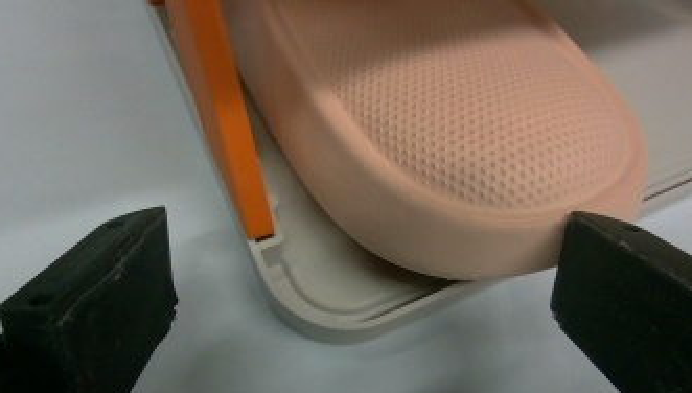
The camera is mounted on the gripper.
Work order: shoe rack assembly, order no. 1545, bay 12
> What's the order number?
1545
> Measure the straight-line distance from the rack at x=343, y=274 to pixel x=233, y=348.
3.3 cm
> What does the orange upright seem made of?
Smooth plastic
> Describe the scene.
A pinkish slipper with a dimpled footbed rests on a light grey tray-like base with rounded corners. An orange upright rises from the base beside it. Two dark gripper fingers reach in from the lower left and right, over a pale surface.
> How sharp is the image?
Slightly soft and grainy
> Which lies at a shorter distance from the camera: pixel x=519, y=67 or pixel x=630, y=34?
Pixel x=519, y=67
